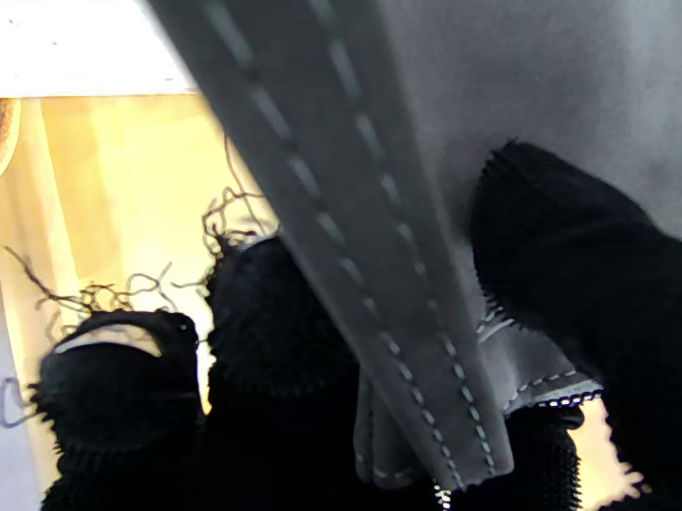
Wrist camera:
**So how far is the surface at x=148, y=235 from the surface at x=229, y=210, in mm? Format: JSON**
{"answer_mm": 84}

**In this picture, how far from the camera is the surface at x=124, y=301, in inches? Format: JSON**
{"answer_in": 18.6}

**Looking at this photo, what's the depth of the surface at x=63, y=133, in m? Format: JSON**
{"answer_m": 0.473}

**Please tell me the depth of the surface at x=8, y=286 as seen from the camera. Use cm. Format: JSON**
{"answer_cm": 43.0}

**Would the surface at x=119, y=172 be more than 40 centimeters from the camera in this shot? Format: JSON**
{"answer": true}

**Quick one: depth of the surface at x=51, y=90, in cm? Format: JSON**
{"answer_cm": 44.8}

